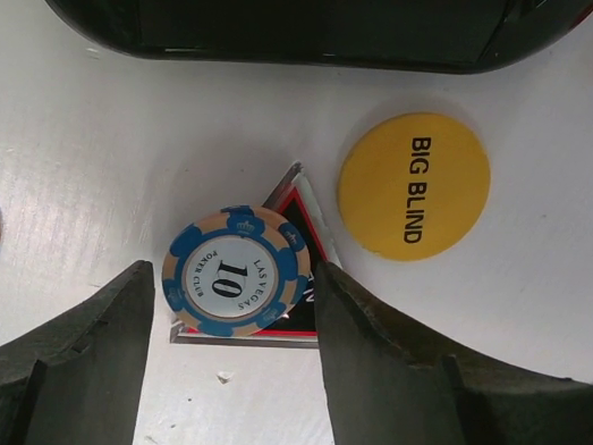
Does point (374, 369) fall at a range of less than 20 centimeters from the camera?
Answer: yes
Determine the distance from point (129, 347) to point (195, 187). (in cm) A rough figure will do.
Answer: about 6 centimeters
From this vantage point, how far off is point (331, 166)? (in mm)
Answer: about 153 millimeters
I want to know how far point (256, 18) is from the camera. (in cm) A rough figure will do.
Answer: about 12 centimeters
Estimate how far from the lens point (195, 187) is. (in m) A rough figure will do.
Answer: about 0.15 meters
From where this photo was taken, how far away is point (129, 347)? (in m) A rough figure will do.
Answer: about 0.11 meters
